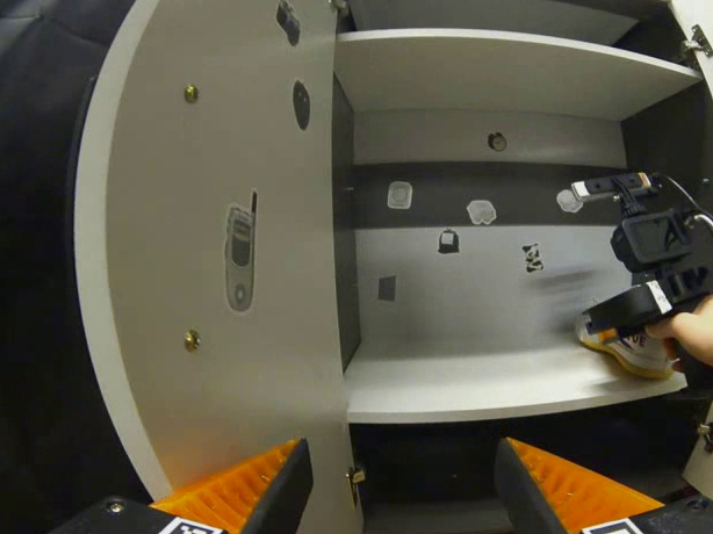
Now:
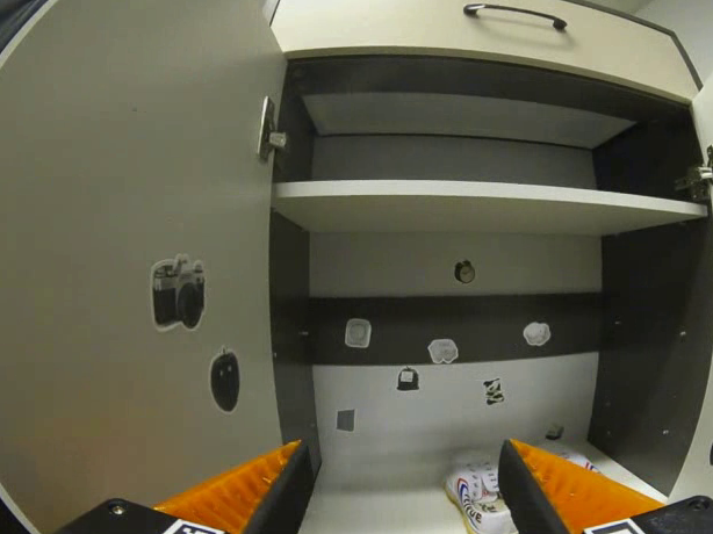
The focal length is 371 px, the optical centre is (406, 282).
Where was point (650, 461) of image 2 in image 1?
hidden
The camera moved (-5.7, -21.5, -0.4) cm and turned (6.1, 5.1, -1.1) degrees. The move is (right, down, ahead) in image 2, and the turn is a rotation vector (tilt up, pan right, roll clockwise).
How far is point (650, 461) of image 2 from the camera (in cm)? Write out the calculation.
In image 1: hidden, so can't triangulate
Estimated depth ≈ 41.8 cm
